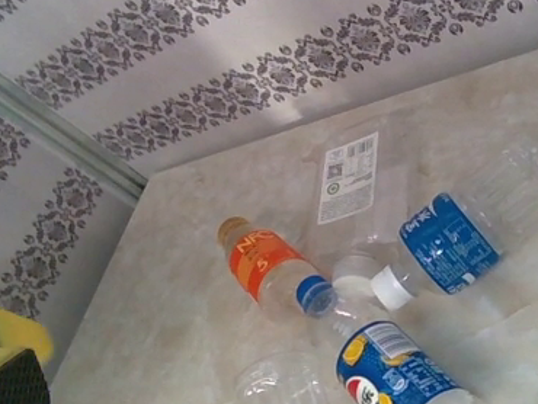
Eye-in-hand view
[request] Is the gripper to the left of the bottles located at (x=403, y=387) in the image?
[reply] yes
[request] From the camera's perspective on the wrist, up or down to point at the bottles located at (x=403, y=387)?
[reply] The answer is down.
[request] The bottles located at (x=403, y=387): how far in front of the fingers, along the direction the hand points?
[reply] 18.3 cm in the pointing direction.
